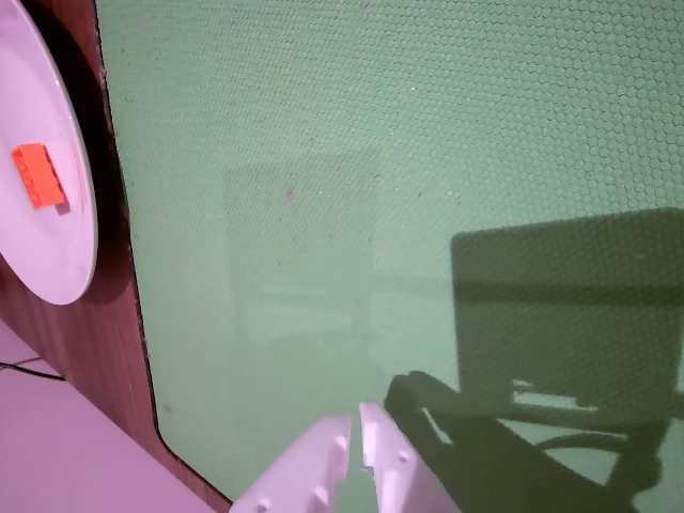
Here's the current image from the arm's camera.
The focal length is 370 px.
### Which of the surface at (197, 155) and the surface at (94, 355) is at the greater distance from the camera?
the surface at (94, 355)

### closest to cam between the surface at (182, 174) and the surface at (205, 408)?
the surface at (182, 174)

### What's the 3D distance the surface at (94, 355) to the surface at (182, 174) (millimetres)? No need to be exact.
220 mm

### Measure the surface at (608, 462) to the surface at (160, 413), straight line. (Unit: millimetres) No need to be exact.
260 mm

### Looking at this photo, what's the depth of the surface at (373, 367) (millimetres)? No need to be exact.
140 mm

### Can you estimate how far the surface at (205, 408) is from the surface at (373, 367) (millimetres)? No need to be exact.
133 mm

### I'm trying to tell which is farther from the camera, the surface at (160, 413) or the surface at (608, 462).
the surface at (160, 413)

